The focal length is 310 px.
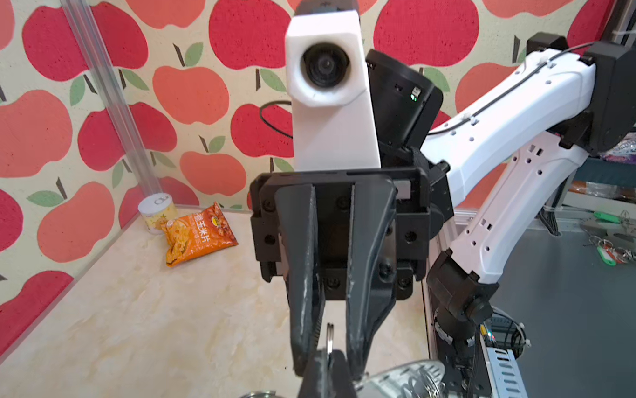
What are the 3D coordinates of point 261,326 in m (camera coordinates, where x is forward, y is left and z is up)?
(0.567, 0.099, -0.209)

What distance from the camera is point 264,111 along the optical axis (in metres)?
0.719

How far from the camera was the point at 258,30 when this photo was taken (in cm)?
62.1

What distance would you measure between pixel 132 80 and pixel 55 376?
572 millimetres

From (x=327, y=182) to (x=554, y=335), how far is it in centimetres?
56.4

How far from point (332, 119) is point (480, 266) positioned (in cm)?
35.7

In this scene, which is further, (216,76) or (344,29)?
(216,76)

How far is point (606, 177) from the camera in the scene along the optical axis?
67.0 centimetres

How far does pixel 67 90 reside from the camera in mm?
673

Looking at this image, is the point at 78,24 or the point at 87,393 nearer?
the point at 87,393

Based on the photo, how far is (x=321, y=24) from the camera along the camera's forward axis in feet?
0.411

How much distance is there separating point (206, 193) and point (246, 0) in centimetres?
49.1

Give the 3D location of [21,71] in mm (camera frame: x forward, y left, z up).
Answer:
(588, 552, 223)

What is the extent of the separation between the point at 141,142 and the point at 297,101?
0.839 meters

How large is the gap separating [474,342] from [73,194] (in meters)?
0.840

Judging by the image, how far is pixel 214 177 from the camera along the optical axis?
86.0 cm

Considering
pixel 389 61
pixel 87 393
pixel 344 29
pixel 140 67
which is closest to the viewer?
pixel 344 29

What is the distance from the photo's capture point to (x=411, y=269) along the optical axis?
0.173 meters

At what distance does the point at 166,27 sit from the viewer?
656mm

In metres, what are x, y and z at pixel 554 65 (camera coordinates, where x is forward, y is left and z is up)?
(0.305, -0.239, 0.127)

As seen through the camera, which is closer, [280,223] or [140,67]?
[280,223]

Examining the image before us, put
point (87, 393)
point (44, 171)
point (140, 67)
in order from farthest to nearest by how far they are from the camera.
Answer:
point (140, 67)
point (44, 171)
point (87, 393)

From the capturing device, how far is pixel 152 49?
2.259 ft
